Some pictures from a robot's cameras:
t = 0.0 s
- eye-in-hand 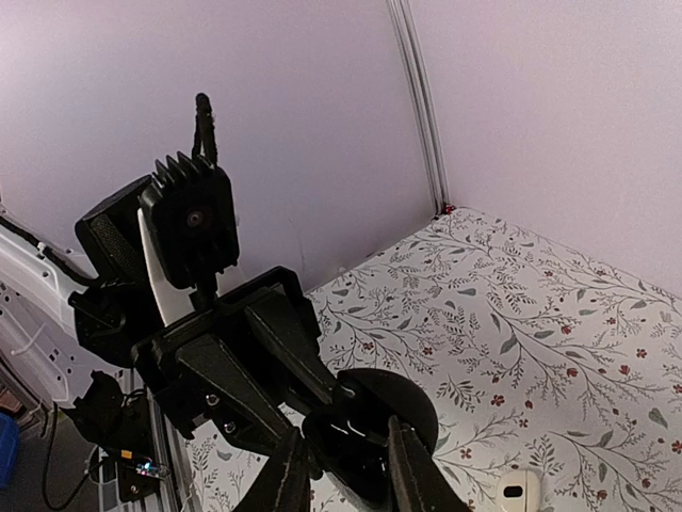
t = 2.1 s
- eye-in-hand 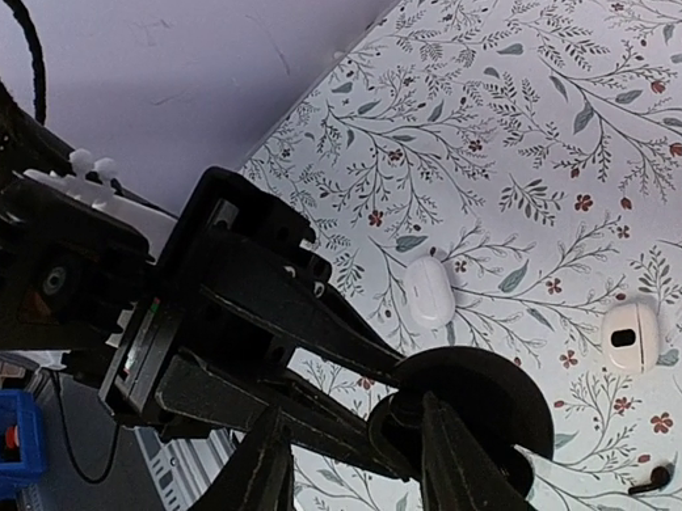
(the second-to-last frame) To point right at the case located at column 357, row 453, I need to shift 0.4 centimeters right and 2.0 centimeters down.
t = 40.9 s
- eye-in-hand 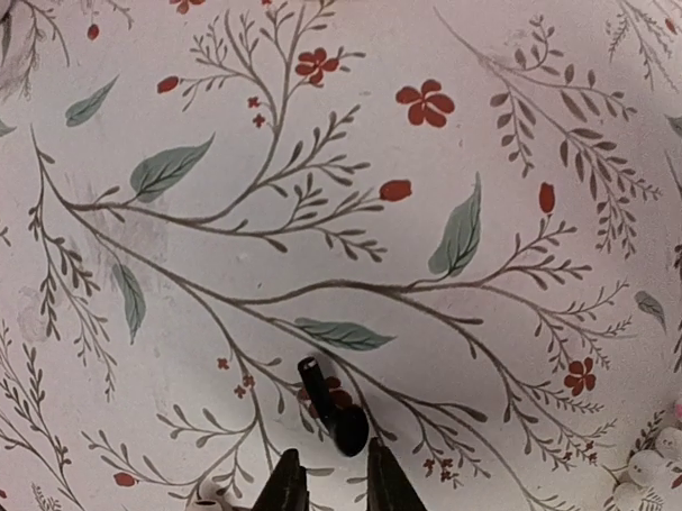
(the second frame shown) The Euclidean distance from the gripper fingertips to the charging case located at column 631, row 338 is 27.1 centimeters.
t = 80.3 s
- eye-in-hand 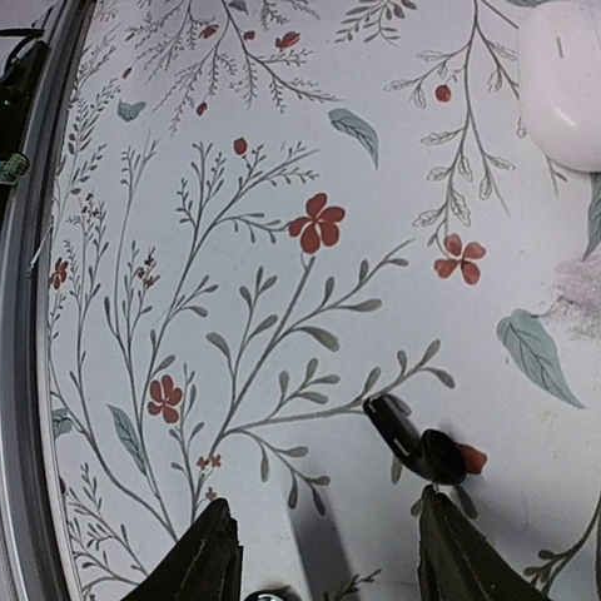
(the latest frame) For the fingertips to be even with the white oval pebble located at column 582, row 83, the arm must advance 4.6 centimeters.
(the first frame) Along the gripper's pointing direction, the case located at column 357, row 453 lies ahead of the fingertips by 0.9 centimeters.
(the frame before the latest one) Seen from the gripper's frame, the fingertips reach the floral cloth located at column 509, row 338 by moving 5.5 centimeters right, 2.0 centimeters up and 2.7 centimeters forward.
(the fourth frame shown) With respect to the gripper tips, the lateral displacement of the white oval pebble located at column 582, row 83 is 7.1 centimeters right.
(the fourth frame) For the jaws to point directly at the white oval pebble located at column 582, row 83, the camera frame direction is up.
